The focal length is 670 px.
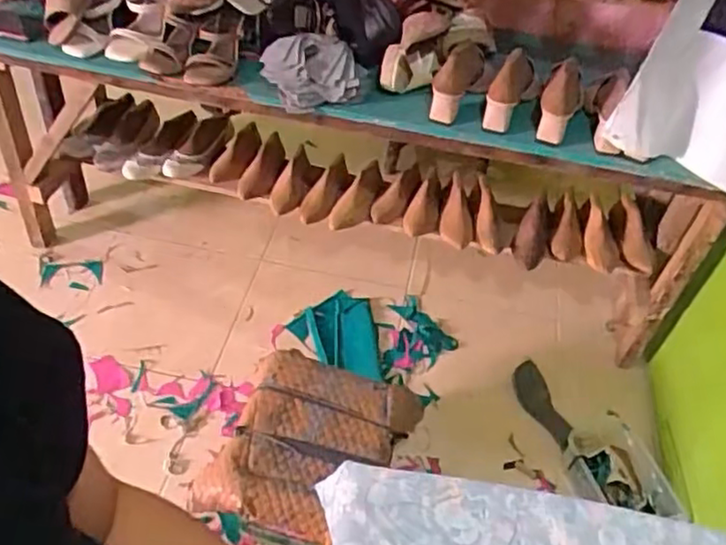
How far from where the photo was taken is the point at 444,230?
160.9 cm

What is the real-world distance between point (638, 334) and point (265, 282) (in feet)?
3.193

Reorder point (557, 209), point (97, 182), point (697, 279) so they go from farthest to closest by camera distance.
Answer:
point (97, 182), point (557, 209), point (697, 279)

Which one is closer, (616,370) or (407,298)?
(616,370)

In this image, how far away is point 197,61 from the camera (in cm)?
132.6

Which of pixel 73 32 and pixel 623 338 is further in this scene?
pixel 623 338

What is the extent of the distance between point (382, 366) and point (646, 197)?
2.595 feet

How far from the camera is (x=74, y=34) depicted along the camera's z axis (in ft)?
4.468

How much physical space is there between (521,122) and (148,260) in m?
1.096

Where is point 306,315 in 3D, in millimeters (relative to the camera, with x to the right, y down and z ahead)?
(-142, 109, 1696)

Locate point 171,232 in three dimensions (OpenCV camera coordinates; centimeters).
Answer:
(-54.4, -11.3, 191.2)

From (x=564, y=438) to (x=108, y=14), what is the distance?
4.398ft

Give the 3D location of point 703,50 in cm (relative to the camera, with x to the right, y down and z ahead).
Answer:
(58.2, -37.9, 112.5)

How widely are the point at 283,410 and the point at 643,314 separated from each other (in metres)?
0.902

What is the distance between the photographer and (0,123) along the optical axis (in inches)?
62.67

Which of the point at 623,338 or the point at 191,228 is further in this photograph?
the point at 191,228

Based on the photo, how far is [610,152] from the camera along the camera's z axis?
1.206 meters

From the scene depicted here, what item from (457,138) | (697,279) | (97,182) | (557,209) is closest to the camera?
(457,138)

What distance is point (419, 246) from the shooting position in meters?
1.829

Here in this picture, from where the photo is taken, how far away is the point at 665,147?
48.30 inches

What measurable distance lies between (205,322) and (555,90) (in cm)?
100.2

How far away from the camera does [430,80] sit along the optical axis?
132.1cm

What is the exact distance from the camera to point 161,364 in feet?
5.263
